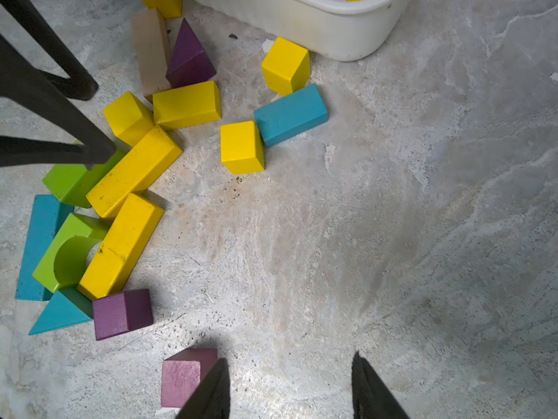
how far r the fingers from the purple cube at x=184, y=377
13.0 cm
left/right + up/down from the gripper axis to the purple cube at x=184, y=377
7.4 cm left / 8.9 cm down
